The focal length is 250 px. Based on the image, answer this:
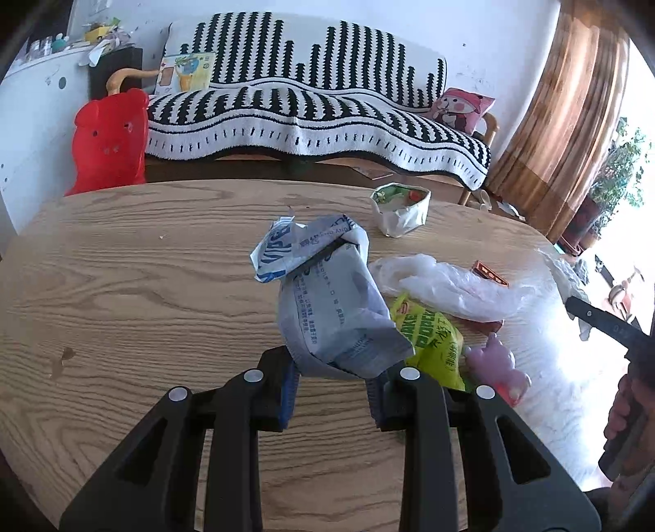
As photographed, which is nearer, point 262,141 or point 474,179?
point 262,141

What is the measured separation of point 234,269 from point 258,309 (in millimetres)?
50

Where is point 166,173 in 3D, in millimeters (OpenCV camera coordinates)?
(-561, -318, 700)

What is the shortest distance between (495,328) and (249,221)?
29.5 cm

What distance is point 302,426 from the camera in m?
0.143

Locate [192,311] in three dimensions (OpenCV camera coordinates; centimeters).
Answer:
(-11.3, 3.8, 18.5)

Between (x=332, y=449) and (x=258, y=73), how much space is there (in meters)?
1.344

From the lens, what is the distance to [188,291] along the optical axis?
19.6 cm

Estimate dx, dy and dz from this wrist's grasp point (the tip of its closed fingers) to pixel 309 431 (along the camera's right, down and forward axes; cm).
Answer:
(-1.2, 7.6, 1.1)

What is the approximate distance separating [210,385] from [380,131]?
0.870 metres

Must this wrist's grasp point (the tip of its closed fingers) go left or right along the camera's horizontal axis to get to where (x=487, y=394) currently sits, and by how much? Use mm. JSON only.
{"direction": "right", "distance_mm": 51}

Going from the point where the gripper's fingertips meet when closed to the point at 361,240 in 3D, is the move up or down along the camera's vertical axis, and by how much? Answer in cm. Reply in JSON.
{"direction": "up", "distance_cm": 4.3}

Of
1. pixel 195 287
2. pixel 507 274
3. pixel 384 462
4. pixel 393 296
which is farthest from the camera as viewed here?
pixel 507 274

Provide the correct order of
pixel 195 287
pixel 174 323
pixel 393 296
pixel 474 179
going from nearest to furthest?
pixel 174 323
pixel 195 287
pixel 393 296
pixel 474 179

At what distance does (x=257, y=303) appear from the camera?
0.205 m

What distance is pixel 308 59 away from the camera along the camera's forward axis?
3.062 ft

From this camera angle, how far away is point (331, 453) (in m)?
0.132

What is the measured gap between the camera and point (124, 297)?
173mm

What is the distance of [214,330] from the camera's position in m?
0.179

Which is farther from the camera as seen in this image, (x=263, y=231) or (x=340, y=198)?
(x=340, y=198)

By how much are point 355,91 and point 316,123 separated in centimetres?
57.0

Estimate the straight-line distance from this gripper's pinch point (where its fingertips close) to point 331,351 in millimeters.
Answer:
58

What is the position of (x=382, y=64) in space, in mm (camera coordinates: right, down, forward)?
(292, -1076, 1010)

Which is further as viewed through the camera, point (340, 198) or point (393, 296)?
point (340, 198)

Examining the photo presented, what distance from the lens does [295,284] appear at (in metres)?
0.087

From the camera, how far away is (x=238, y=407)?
0.060m

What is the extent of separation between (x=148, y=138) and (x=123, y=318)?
766 millimetres
